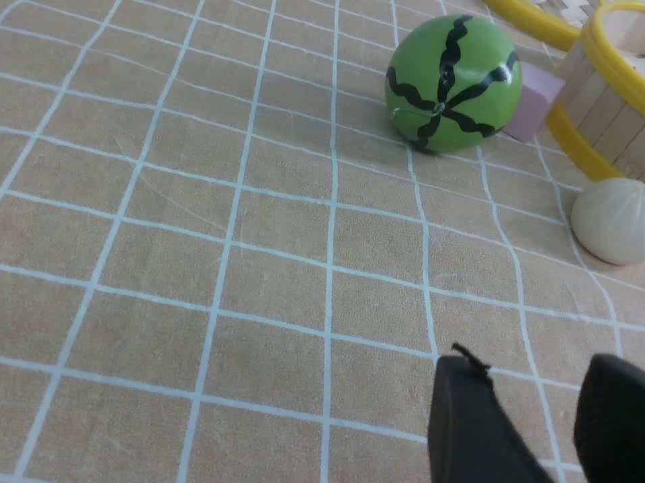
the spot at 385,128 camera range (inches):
13.4
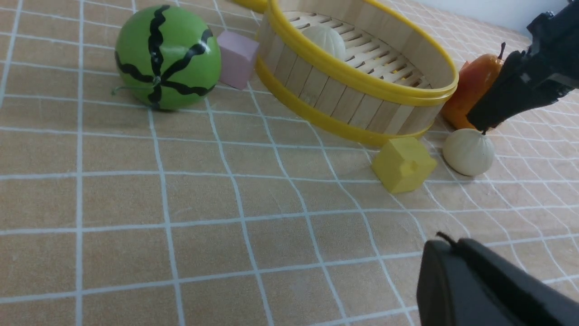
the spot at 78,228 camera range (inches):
9.2
